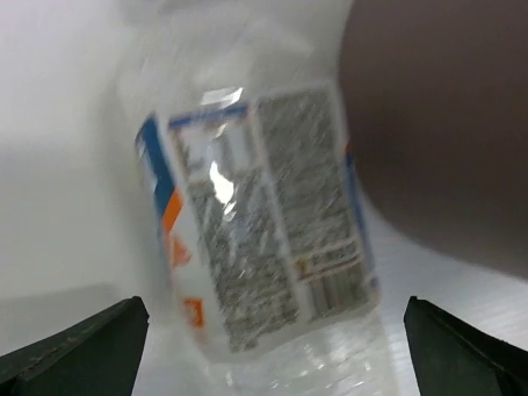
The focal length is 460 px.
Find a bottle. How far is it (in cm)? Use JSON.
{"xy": [232, 102], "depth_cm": 11.9}
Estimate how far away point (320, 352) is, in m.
0.21
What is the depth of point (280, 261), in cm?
12.7
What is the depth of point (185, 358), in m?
0.19
